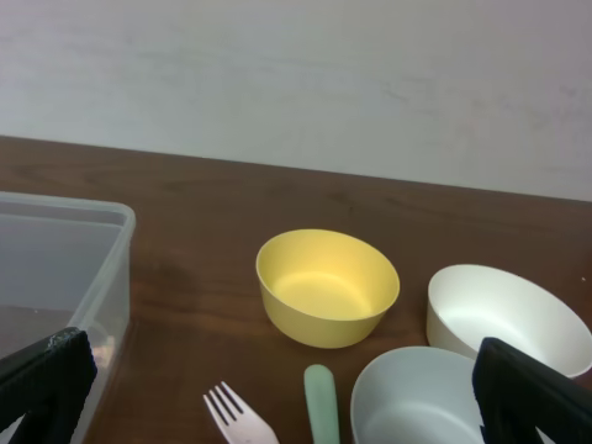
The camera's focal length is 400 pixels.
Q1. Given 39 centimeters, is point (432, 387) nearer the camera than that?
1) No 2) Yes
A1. 2

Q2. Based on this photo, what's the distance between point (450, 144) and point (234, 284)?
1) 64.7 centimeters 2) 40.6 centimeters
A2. 2

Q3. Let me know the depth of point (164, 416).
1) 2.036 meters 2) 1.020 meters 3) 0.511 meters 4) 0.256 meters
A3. 4

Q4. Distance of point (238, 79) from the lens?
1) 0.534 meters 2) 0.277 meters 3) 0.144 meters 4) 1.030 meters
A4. 1

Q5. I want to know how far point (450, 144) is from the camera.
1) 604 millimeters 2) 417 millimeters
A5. 1

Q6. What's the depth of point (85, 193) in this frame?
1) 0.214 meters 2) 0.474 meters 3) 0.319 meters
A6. 2

